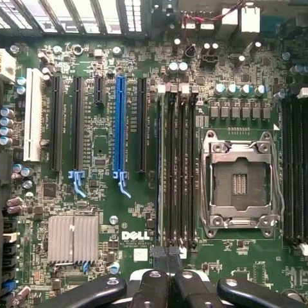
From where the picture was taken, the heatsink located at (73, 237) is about 23.3cm away.
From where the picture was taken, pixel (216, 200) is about 24.3cm away.
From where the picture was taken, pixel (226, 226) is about 24.0cm away.
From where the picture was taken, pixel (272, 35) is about 25.8cm away.
